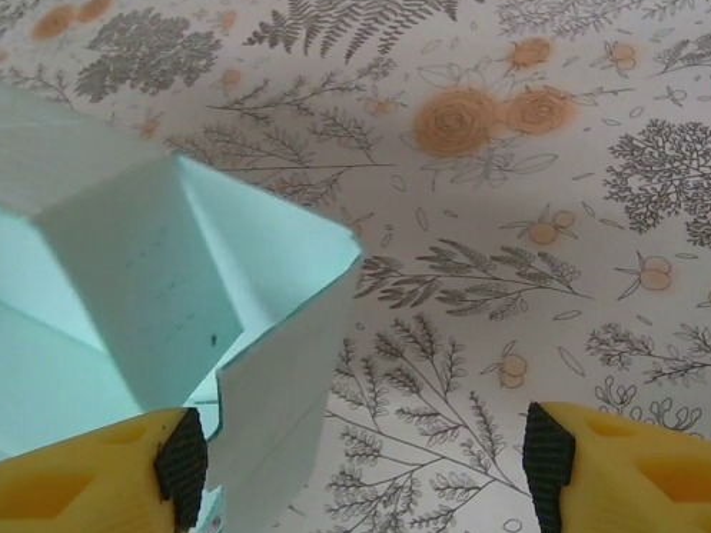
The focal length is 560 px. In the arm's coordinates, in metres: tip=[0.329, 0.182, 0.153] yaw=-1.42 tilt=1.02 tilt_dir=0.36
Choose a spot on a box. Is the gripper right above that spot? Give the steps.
Box: at (271, 363)
Where the gripper would land: (481, 497)
Offset right in the picture ~ -0.019 m
Offset up in the picture ~ 0.014 m
Picture right, in the arm's axes = (cos(yaw), sin(yaw)) = (cos(-1.42), sin(-1.42)) = (0.150, -0.989)
Picture up, in the arm's axes = (-sin(yaw), cos(yaw)) = (0.989, 0.150)
Move = offset right * picture right + offset up * picture up = -0.019 * (0.150, -0.989) + 0.014 * (0.989, 0.150) = (0.011, 0.021) m
New position = tip + move = (0.329, 0.182) + (0.011, 0.021) = (0.340, 0.203) m
Distance to move = sqrt(0.011**2 + 0.021**2) = 0.024 m
Lined up (within 0.02 m)? 0.024 >= 0.02, so no
